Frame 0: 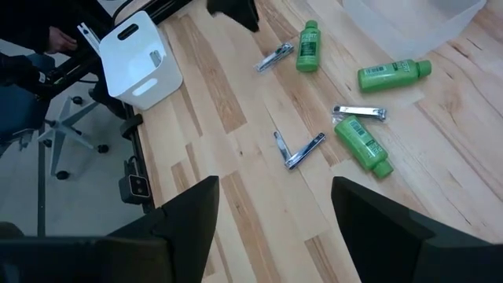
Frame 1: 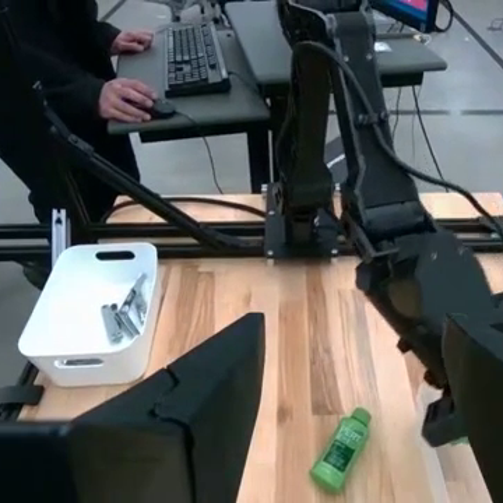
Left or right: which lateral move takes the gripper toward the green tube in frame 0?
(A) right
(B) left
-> (A)
